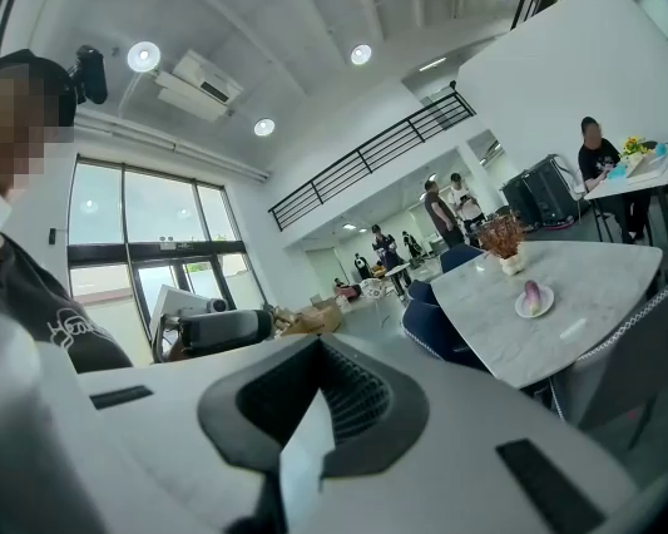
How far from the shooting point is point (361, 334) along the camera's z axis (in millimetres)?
3253

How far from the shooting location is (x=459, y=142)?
3.388m

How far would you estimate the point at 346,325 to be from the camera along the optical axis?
165.58 inches

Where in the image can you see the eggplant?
(534, 293)

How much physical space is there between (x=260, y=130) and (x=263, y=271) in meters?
3.474

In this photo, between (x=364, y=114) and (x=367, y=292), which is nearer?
(x=367, y=292)

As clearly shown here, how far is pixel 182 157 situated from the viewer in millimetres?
2924

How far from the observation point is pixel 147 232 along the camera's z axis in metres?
2.408

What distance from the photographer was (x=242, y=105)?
3.545m

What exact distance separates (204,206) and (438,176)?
20.953 feet

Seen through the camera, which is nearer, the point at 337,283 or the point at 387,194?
the point at 387,194

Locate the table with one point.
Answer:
[588,275]

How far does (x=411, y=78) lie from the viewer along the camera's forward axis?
3.595 metres

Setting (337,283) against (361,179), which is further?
(337,283)

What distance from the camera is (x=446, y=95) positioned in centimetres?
327.5

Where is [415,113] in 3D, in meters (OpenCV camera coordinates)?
(2.114, -3.745, 3.637)

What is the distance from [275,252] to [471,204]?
15.392ft

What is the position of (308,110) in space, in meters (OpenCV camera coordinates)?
(-0.685, -4.557, 4.422)

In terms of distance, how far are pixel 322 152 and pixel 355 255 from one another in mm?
4112
